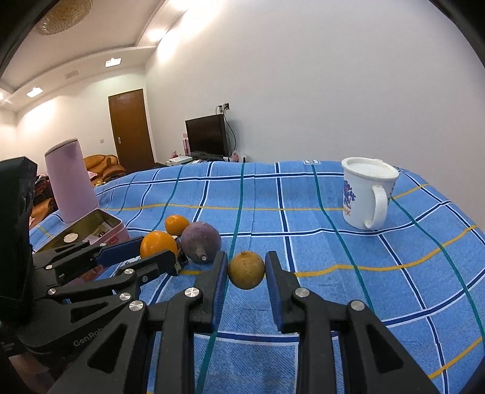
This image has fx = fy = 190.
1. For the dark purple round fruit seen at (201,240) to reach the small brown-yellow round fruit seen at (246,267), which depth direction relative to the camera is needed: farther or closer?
Closer
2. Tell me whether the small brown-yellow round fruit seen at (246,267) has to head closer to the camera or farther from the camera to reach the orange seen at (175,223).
Farther
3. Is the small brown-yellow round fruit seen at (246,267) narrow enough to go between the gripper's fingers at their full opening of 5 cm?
Yes
